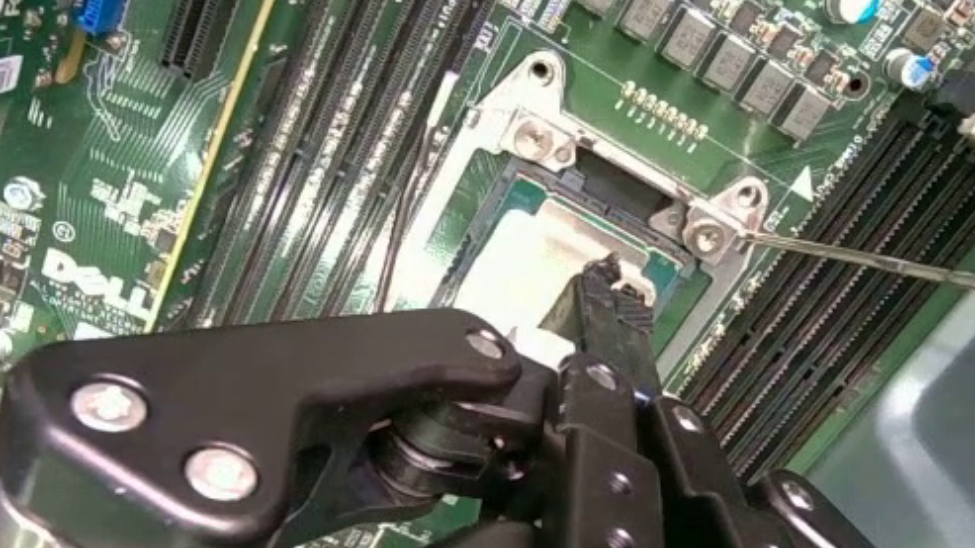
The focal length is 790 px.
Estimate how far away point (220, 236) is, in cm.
18.3
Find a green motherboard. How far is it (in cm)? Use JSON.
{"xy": [196, 109], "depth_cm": 17.4}
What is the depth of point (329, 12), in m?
0.162
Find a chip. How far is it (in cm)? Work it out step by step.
Location: (693, 30)
Endpoints: (676, 63), (700, 16)
Size in the image = √((700 − 676)² + (63 − 16)²) = 53 px
True size ≈ 1.0 cm
Distance from the camera = focal length × true size / size in the image = 790 × 1.0 / 53 = 14.9 cm
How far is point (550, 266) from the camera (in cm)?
18.5
